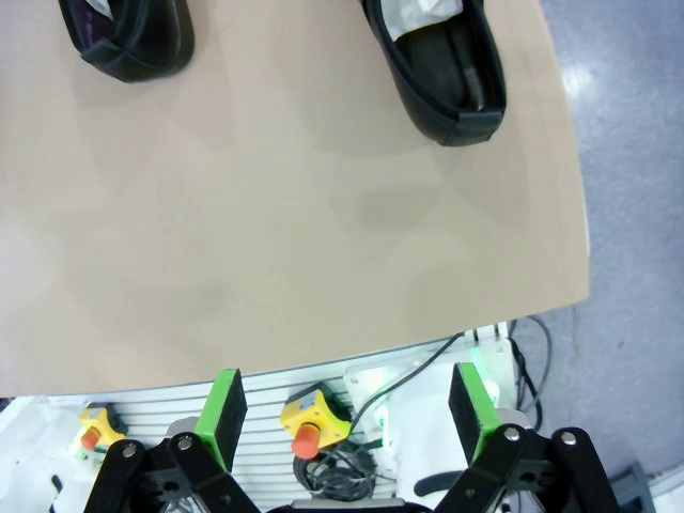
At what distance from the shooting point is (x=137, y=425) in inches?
26.73

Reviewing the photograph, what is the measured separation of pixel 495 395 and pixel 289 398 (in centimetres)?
31.3

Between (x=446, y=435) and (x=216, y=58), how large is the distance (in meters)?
0.452

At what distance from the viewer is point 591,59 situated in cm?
91.1

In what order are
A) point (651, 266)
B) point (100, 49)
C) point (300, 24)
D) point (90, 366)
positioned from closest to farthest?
1. point (100, 49)
2. point (300, 24)
3. point (90, 366)
4. point (651, 266)

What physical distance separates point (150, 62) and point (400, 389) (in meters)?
0.478

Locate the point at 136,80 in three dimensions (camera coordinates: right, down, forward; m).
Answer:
(-0.159, -0.142, 0.247)

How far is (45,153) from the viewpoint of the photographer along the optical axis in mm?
328

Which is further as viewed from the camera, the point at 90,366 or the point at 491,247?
the point at 90,366

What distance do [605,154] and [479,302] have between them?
3.505 feet

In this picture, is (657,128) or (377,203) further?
(657,128)

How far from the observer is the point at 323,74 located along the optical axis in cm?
28.0

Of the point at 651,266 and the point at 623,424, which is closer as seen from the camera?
the point at 651,266

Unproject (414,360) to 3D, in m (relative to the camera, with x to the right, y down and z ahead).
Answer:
(0.097, 0.129, 0.509)

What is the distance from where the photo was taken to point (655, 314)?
3.944ft

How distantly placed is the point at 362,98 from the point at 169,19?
0.537ft

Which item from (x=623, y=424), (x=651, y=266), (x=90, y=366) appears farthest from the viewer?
(x=623, y=424)

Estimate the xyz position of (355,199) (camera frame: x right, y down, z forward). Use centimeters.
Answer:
(1.1, -5.4, 31.7)

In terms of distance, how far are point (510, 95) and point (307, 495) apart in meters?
0.759

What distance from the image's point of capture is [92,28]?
19.7cm

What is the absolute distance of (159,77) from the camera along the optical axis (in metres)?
0.264

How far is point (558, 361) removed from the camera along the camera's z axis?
1.327 m

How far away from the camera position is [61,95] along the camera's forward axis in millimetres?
302
